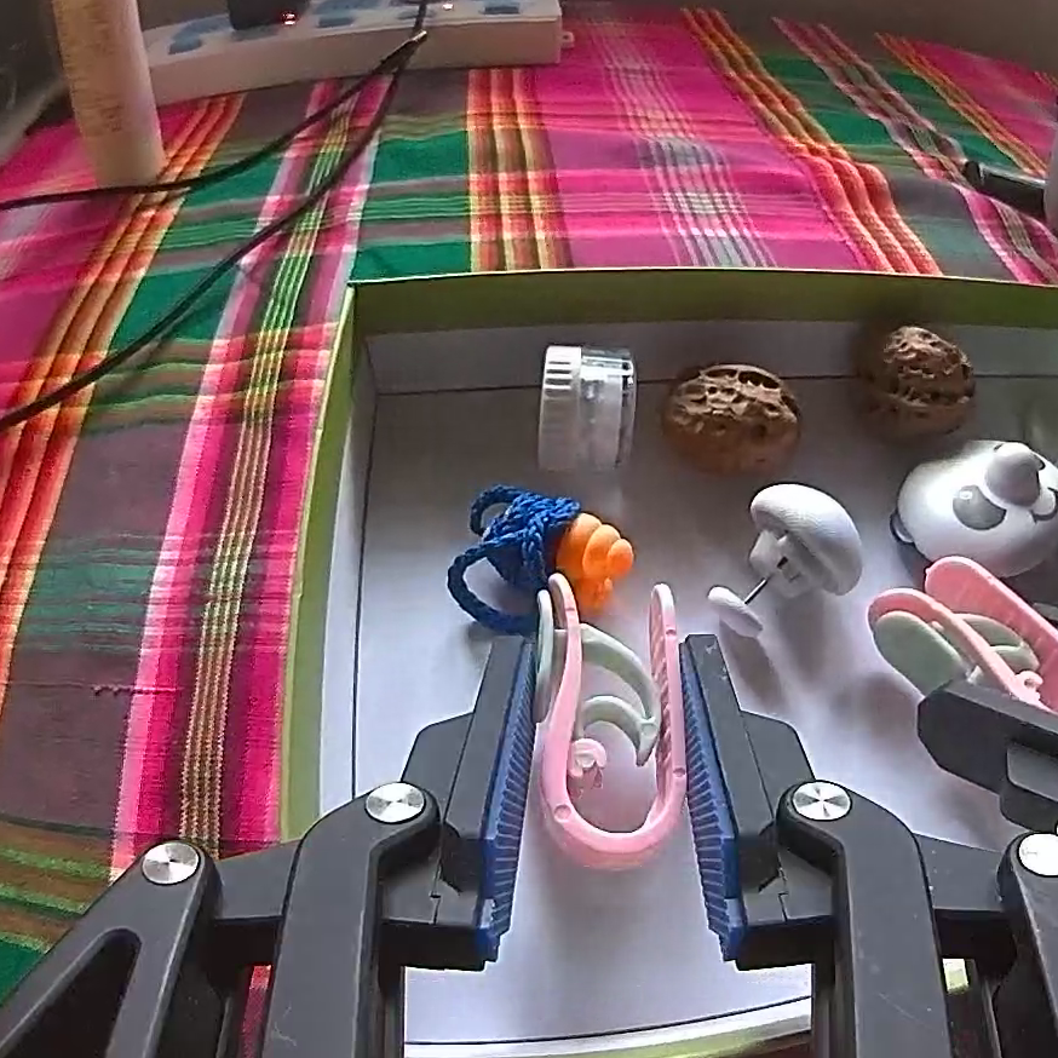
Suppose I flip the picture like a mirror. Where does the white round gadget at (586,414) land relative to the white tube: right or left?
left
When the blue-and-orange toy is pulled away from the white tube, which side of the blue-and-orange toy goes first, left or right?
right
